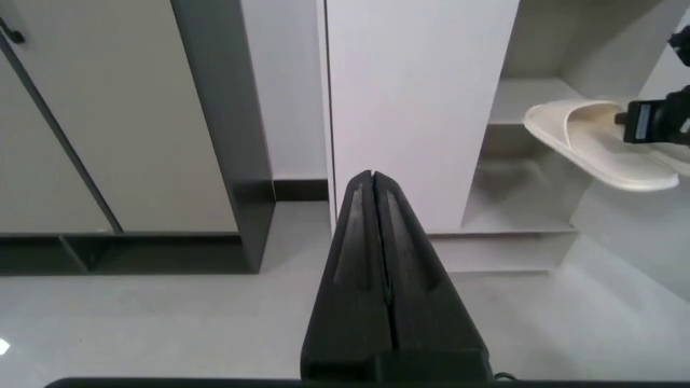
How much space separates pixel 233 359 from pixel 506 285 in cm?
67.3

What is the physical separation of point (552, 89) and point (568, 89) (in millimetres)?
37

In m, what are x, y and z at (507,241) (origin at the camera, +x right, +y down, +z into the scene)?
(0.438, 0.118, 0.928)

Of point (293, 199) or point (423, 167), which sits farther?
point (293, 199)

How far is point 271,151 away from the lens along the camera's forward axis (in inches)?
39.98

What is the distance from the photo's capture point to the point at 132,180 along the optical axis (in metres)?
0.700

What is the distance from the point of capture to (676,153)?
0.407 meters

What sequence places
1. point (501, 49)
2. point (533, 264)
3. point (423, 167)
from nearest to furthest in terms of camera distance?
point (501, 49), point (423, 167), point (533, 264)

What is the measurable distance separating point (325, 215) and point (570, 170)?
0.629 m

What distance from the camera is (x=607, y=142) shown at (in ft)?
1.494

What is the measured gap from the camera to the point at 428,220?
0.765 m

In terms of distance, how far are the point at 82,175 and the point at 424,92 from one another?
67.0 cm

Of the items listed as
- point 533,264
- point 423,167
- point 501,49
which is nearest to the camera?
point 501,49

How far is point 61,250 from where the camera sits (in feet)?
3.028

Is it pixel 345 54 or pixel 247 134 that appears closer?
pixel 345 54

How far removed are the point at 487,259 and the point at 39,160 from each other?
1.012m

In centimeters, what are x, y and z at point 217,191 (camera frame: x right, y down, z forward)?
(-25.3, -1.3, 71.3)

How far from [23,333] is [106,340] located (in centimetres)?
20.2

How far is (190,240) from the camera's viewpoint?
902 mm

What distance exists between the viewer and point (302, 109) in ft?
3.056

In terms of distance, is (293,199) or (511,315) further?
(293,199)

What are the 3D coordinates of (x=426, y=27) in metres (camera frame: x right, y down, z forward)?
(0.124, -0.250, 0.514)

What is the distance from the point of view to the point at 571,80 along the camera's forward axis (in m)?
0.781
